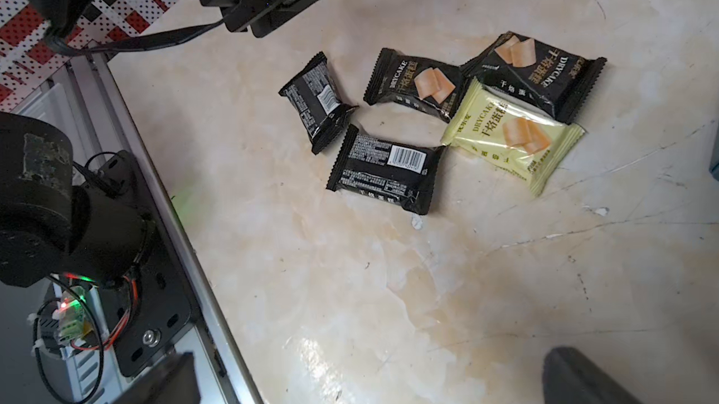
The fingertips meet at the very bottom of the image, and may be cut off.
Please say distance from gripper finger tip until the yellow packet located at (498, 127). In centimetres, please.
approximately 20.8 centimeters

